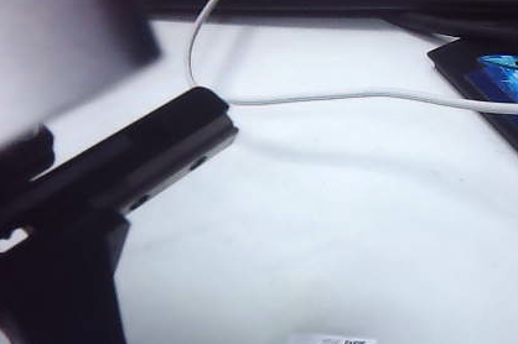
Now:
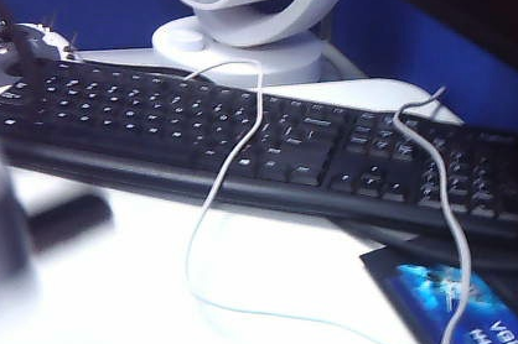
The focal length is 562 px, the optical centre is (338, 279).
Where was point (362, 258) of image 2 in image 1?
[430, 55]
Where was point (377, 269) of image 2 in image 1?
[452, 64]
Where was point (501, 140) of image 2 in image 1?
out of view
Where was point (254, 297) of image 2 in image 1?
[305, 115]
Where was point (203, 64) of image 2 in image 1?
out of view
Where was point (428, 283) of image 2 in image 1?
out of view
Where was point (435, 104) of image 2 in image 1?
out of view
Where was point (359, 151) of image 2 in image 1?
out of view
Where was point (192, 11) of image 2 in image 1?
out of view
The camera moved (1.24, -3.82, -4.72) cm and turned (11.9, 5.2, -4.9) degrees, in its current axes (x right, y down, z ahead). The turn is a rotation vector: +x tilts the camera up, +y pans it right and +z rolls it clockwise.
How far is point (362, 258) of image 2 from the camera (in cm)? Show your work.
Match in image 1: (430, 55)
Lens distortion: small
Corrected for the turn = (430, 55) rotated by (-11.9, -5.2, 4.9) degrees = (387, 189)
Parallax in y = 189 - 258 = -69 px
Pixels from centre = 189 - 279 = -90 px
Depth = (focal length * move down - pixels from centre * move ahead) / parallax = (562 * (-3.82) - (-90) * (-4.72)) / (-69) = (-2146.84 - 424.8) / (-69) = -2571.64 / (-69) = 37.3 cm
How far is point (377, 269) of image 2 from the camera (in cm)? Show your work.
Match in image 1: (452, 64)
Lens distortion: small
Corrected for the turn = (452, 64) rotated by (-11.9, -5.2, 4.9) degrees = (407, 199)
Parallax in y = 199 - 269 = -70 px
Pixels from centre = 199 - 279 = -80 px
Depth = (focal length * move down - pixels from centre * move ahead) / parallax = (562 * (-3.82) - (-80) * (-4.72)) / (-70) = (-2146.84 - 377.6) / (-70) = -2524.44 / (-70) = 36.1 cm
